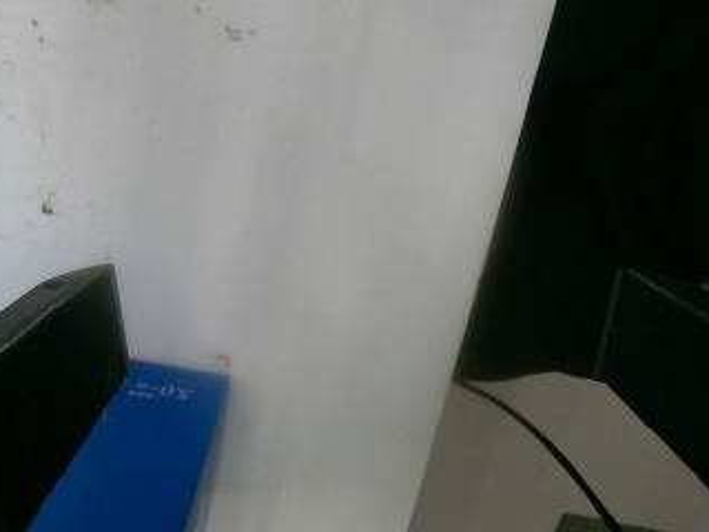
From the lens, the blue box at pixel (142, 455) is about 22.3 centimetres away.
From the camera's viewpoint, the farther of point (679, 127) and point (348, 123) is point (679, 127).
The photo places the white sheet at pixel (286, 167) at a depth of 26.8 centimetres.
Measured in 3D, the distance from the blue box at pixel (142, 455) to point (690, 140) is 35.6 centimetres.
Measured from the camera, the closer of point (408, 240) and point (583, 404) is point (408, 240).
